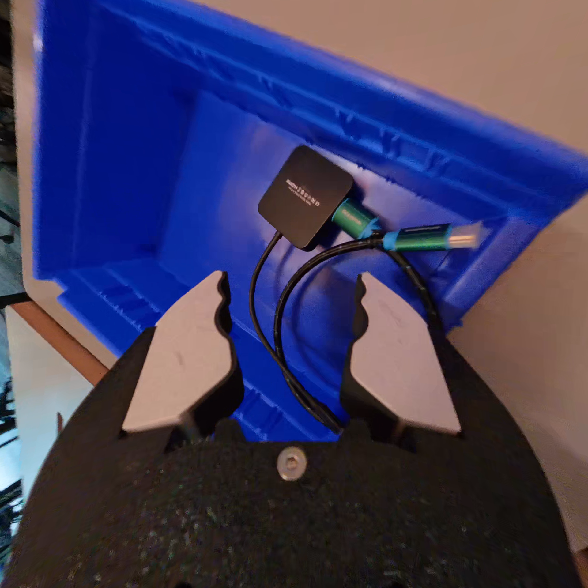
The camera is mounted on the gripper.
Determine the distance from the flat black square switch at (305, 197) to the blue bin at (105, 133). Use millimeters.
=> roughly 171 mm
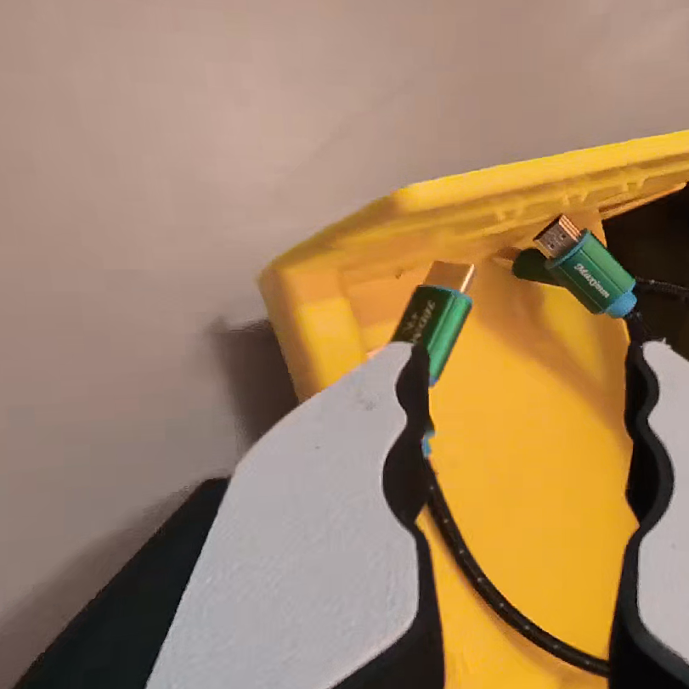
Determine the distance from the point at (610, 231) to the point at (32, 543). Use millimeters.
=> roughly 226 mm
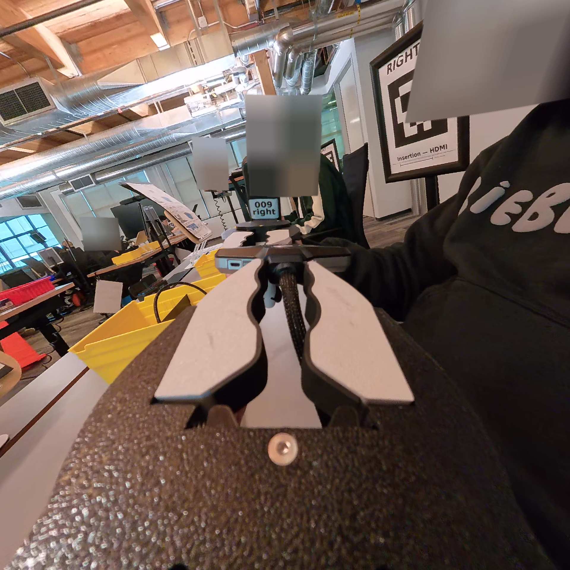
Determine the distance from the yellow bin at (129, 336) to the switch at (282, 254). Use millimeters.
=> roughly 414 mm
